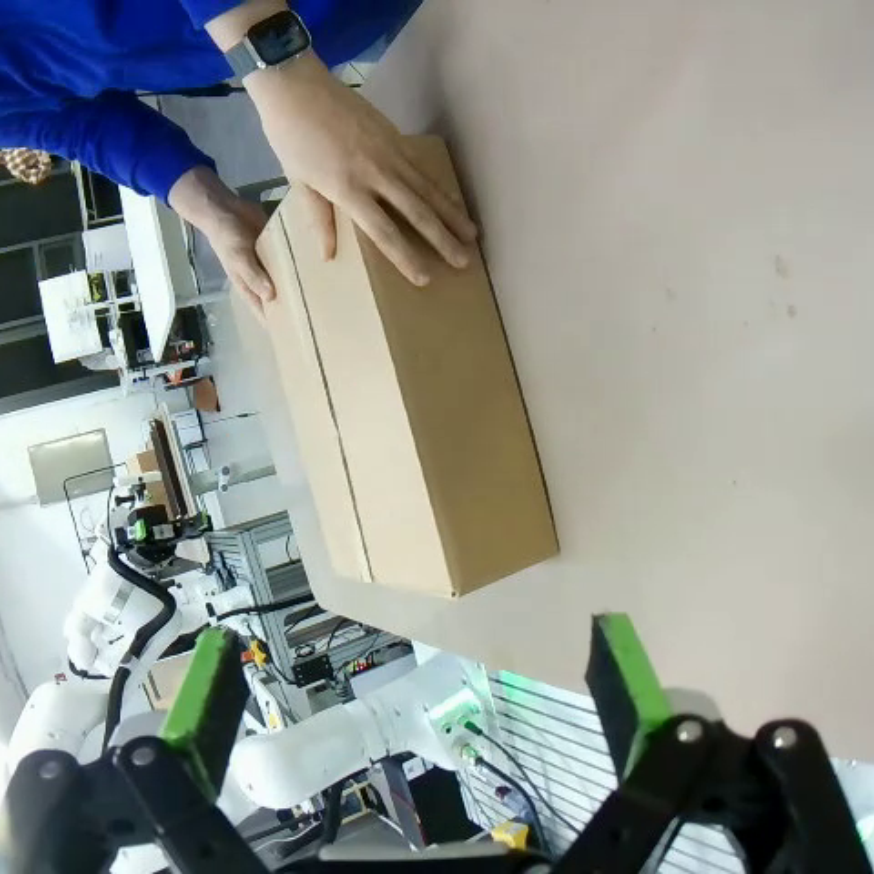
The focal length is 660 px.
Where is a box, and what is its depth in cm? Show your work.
Location: (412, 428)
Edges: (357, 230), (458, 595)
Size in the image = √((458 − 357)² + (595 − 230)²) = 379 px
True size ≈ 27.0 cm
Distance = focal length × true size / size in the image = 660 × 27.0 / 379 = 47.0 cm
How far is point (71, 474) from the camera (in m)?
5.438
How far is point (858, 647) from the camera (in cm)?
28.0
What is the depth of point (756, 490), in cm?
32.8
